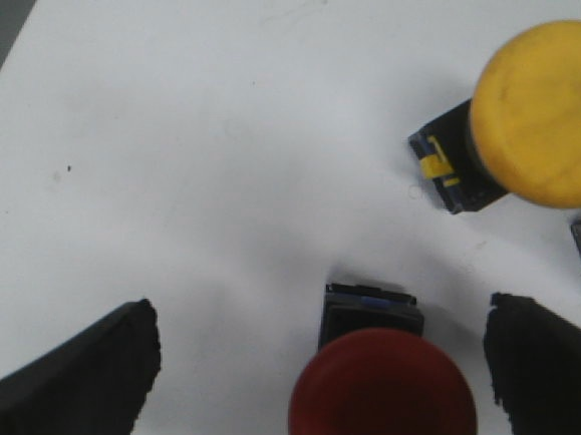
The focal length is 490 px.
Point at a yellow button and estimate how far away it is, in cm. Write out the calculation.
Pixel: (556, 107)
Endpoints: (556, 22), (556, 206)
Size in the image = 206 - 22 = 184 px
Real size ≈ 3.8 cm
Distance from the camera = focal length · real size / size in the image = 490 · 3.8 / 184 = 10.1 cm
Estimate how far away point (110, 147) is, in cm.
17.5
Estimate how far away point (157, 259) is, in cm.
17.5
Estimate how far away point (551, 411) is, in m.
0.085
